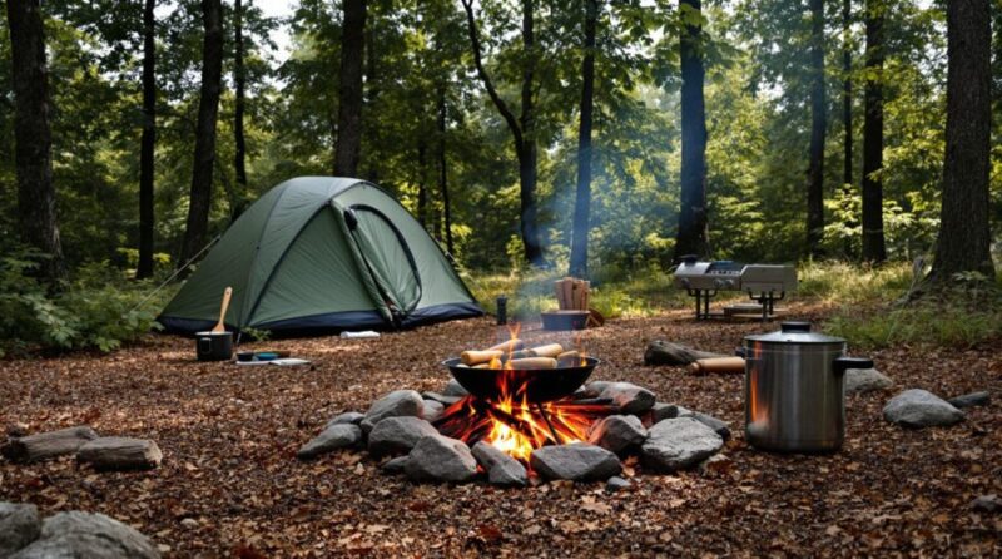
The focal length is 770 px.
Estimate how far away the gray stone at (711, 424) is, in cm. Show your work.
Opposite edges: (690, 411), (730, 437)
Actual size: about 26.6 cm
Size in pixels = sqrt((730 - 690)^2 + (437 - 411)^2) = 48 px
Distance from the camera = focal length * actual size / size in pixels = 770 * 26.6 / 48 = 426.7 cm
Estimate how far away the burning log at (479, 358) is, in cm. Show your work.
Opposite edges: (459, 355), (503, 354)
Actual size: about 25.4 cm
Size in pixels = sqrt((503 - 459)^2 + (355 - 354)^2) = 44 px
Distance from the camera = focal length * actual size / size in pixels = 770 * 25.4 / 44 = 444.5 cm
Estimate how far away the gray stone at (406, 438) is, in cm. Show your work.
Opposite edges: (367, 435), (437, 433)
Actual size: about 36.9 cm
Size in pixels = sqrt((437 - 367)^2 + (435 - 433)^2) = 70 px
Distance from the camera = focal length * actual size / size in pixels = 770 * 36.9 / 70 = 405.9 cm
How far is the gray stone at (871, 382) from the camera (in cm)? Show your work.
Opposite edges: (843, 385), (892, 381)
Actual size: about 33.9 cm
Size in pixels = sqrt((892 - 843)^2 + (385 - 381)^2) = 49 px
Distance from the camera = focal length * actual size / size in pixels = 770 * 33.9 / 49 = 532.7 cm
